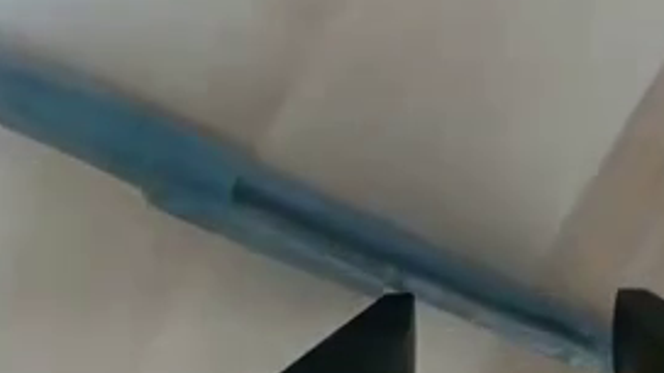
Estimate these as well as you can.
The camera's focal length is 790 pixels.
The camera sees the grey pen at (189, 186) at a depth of 11 cm.
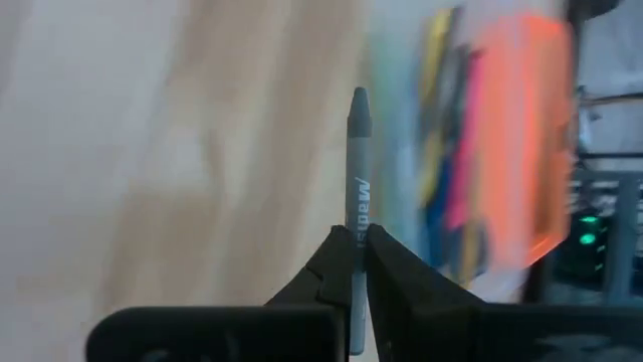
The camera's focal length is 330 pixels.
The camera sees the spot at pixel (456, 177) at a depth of 21 cm.
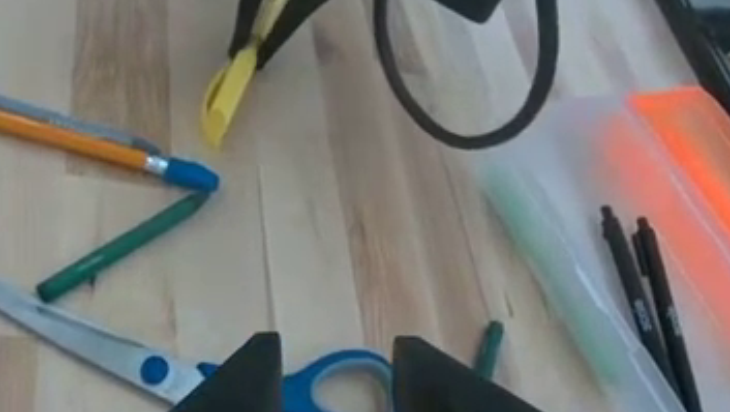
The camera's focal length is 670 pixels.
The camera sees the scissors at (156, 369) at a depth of 24 cm.
